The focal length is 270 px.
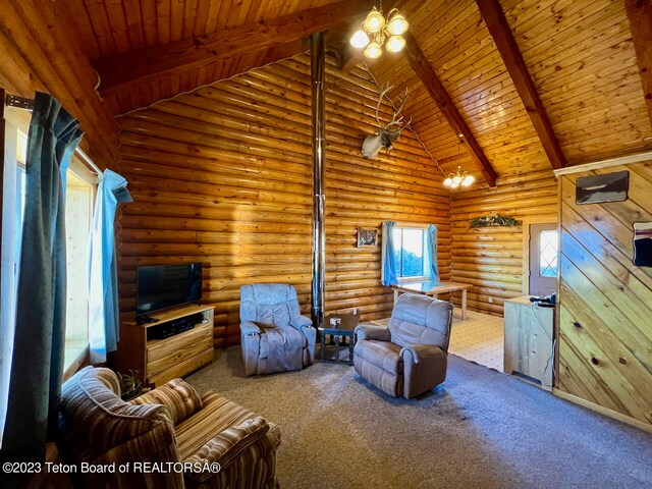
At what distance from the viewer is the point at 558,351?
9.33 feet

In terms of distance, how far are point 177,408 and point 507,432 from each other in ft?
8.57

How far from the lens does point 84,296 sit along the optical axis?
8.29 ft

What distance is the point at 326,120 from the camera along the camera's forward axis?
5086mm

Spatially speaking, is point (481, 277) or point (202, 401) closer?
point (202, 401)

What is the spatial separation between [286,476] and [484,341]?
154 inches

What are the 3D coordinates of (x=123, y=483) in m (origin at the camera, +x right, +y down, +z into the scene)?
(-0.73, 0.86, 0.97)

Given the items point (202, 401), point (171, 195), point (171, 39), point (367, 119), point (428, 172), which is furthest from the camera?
point (428, 172)

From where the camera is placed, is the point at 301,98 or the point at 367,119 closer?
the point at 301,98

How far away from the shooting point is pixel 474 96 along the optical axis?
4848 millimetres

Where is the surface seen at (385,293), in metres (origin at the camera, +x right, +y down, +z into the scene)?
(1.30, 1.08, 5.89)

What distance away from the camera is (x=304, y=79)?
187 inches

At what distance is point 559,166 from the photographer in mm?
4770

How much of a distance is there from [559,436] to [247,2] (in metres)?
4.85

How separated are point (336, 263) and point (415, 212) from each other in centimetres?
248

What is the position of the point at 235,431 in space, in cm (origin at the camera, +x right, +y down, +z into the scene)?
(-47, 97, 141)

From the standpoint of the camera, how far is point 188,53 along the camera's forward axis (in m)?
2.69

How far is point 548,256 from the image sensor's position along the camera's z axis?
543 cm

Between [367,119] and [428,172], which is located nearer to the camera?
[367,119]

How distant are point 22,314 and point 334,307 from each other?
14.6ft

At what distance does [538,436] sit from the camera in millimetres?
2244

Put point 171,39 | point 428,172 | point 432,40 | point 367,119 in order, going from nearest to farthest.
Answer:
point 171,39 → point 432,40 → point 367,119 → point 428,172

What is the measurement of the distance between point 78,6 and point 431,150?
627 cm
